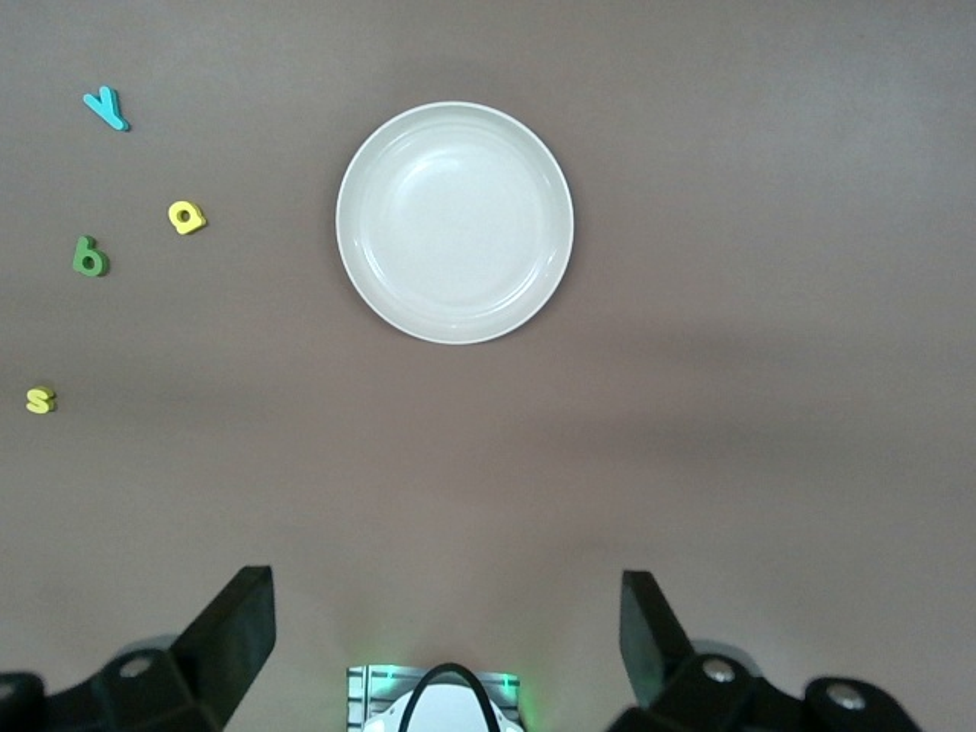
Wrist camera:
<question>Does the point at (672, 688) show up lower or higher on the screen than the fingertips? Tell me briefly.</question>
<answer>In the 2D image, the point at (672, 688) appears lower than the fingertips.</answer>
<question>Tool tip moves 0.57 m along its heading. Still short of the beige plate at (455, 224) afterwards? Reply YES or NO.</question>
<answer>NO</answer>
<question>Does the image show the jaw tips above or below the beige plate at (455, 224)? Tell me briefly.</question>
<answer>The jaw tips appear below the beige plate at (455, 224) in the image.</answer>
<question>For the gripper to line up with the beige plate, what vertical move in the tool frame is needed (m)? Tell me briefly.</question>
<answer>A correction of 0.143 m up.</answer>
